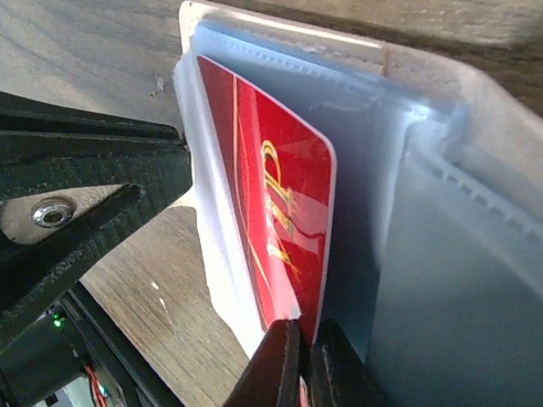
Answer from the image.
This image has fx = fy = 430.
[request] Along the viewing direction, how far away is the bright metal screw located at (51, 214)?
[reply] ~4.5 inches
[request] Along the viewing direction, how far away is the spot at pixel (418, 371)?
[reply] ~2.9 inches
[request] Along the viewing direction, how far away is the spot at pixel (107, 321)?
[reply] ~13.9 inches
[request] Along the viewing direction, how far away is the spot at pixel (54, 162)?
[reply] ~3.9 inches
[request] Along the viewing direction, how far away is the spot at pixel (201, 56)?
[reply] ~4.0 inches
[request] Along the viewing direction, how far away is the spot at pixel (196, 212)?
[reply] ~5.7 inches
